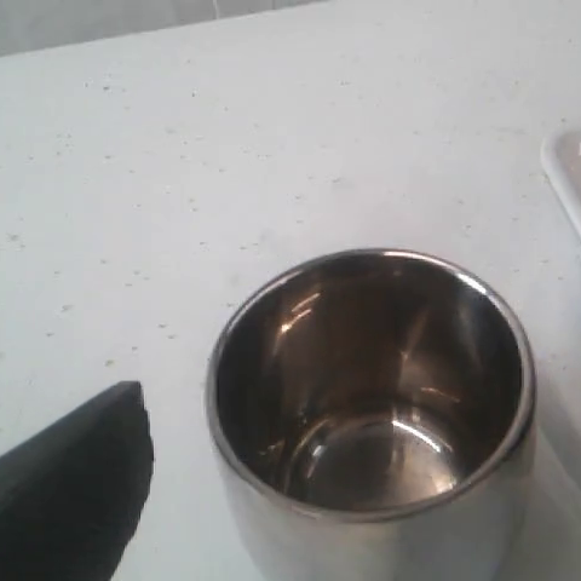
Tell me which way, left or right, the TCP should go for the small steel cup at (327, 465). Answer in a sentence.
In this image, the small steel cup at (327, 465) sits on the gripper's left.
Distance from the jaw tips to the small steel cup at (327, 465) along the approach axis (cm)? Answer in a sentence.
The forward offset of the small steel cup at (327, 465) from the gripper's fingertips along the gripper's axis is 5.2 cm.
